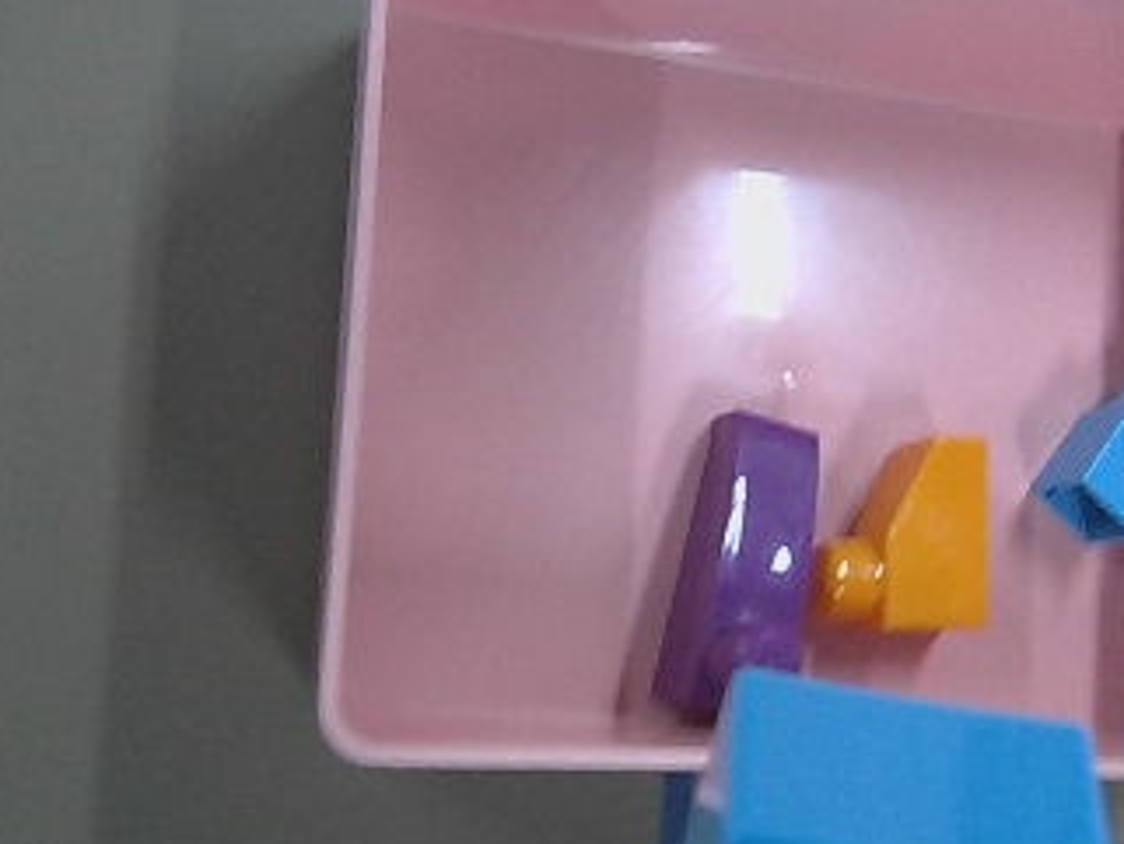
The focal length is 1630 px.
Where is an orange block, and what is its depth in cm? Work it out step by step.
Position in the image: (905, 572)
Edge pixels: (903, 450), (903, 632)
Apparent span = 632 - 450 = 182 px
Actual span: about 6.3 cm
Depth = focal length * actual span / apparent span = 1630 * 6.3 / 182 = 56.4 cm
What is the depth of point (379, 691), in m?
0.508
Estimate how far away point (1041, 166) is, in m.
0.599
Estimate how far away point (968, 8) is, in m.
0.540
